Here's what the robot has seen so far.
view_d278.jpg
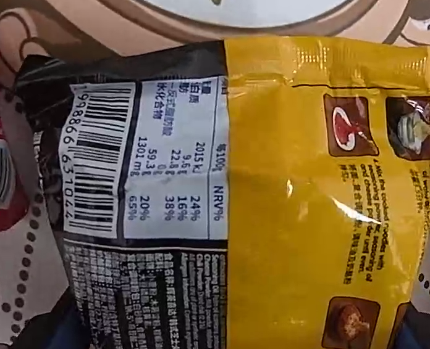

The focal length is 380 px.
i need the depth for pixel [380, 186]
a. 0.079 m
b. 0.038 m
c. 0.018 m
a
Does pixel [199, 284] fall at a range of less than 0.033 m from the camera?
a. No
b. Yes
a
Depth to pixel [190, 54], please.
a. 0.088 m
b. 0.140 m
a
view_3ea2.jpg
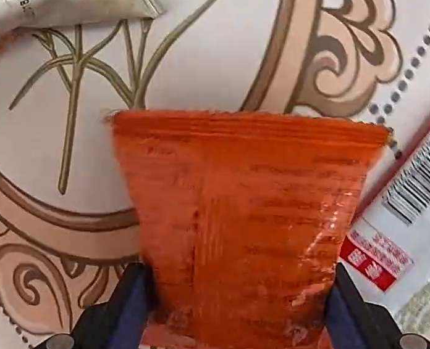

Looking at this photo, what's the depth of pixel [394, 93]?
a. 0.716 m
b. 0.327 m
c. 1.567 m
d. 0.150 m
d
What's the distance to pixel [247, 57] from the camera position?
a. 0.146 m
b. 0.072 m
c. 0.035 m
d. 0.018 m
a
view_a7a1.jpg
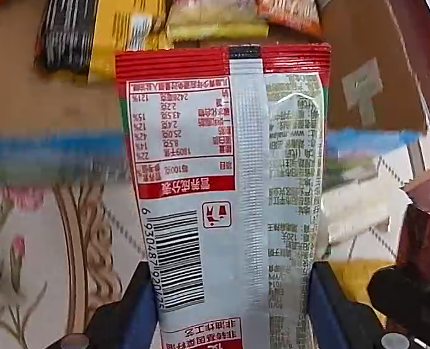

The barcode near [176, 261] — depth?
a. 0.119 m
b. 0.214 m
a
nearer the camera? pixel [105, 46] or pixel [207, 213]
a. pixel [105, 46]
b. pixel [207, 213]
b
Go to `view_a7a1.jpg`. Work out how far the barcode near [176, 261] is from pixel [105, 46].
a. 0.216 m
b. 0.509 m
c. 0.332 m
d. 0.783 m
a
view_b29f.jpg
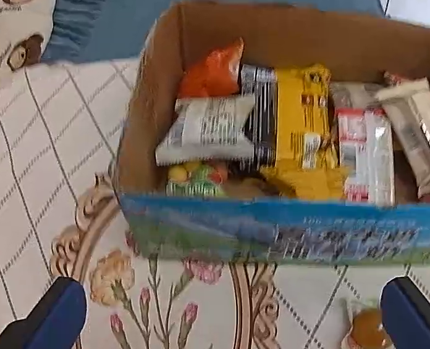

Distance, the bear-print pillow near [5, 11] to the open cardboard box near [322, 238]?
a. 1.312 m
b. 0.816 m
a
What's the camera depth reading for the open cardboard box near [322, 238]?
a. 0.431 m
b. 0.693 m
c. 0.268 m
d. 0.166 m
c
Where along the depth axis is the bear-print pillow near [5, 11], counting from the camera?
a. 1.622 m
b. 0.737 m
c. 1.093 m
c
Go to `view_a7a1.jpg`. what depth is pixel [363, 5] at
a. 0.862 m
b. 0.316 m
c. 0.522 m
b
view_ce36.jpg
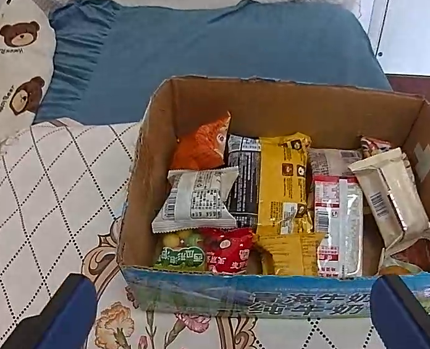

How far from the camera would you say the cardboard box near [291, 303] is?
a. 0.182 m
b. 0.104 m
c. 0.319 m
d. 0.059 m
c
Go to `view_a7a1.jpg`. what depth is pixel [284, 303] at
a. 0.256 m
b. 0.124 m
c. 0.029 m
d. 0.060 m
b
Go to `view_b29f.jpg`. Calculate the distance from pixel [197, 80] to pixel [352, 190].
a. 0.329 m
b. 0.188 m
b
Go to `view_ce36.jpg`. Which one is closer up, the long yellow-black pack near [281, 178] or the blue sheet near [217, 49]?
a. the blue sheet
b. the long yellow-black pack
b
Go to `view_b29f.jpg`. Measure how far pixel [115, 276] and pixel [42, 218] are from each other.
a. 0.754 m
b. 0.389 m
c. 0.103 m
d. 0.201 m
c
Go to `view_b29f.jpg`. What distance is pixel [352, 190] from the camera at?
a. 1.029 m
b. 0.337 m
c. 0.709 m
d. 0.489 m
b
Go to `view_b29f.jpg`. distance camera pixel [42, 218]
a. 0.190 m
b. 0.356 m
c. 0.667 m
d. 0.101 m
b
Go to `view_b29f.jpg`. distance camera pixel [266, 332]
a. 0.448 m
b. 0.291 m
b
